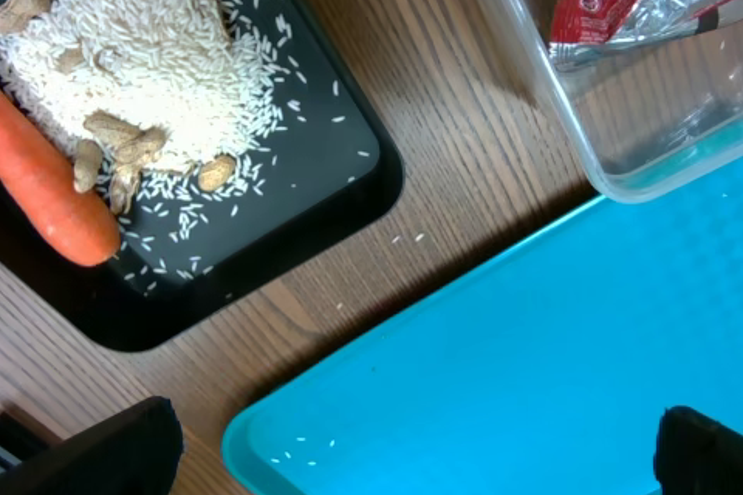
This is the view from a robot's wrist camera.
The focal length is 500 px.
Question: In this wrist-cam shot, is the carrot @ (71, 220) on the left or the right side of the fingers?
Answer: To bring the tool in line with the carrot @ (71, 220), nudge it left.

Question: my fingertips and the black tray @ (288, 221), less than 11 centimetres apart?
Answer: no

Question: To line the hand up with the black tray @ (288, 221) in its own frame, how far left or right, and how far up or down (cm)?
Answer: To center the black tray @ (288, 221) on the tool axis, the gripper moves 7.3 centimetres to the left and 3.9 centimetres down.

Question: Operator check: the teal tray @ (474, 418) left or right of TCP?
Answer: To bring the tool in line with the teal tray @ (474, 418), nudge it right.

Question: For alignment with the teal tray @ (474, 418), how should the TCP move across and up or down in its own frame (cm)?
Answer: The in-plane displacement from the gripper axis to the teal tray @ (474, 418) amounts to 4.0 centimetres to the right and 20.0 centimetres down.

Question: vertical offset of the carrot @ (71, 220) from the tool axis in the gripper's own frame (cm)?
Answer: In the gripper frame, the vertical correction needed to align with the carrot @ (71, 220) is 2.2 centimetres down.

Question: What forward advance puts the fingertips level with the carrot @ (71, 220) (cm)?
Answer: The forward offset of the carrot @ (71, 220) from the gripper's fingertips along the approach axis is 15.0 centimetres.

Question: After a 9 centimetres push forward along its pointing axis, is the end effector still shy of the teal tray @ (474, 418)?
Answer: yes

